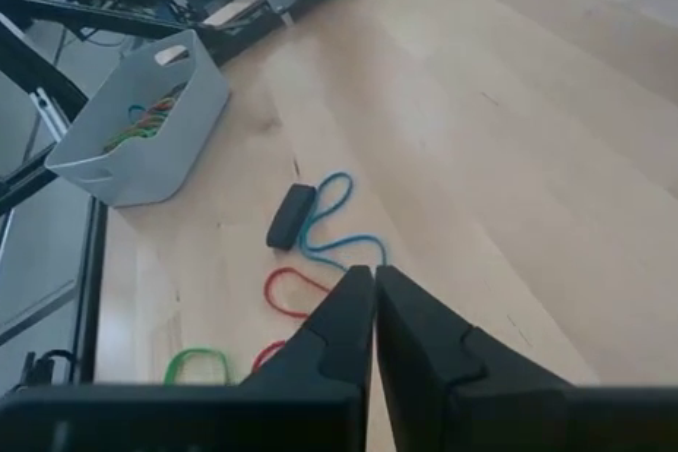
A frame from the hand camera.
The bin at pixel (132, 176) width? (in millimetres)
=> 203 millimetres.
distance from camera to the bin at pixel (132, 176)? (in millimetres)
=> 472 millimetres.
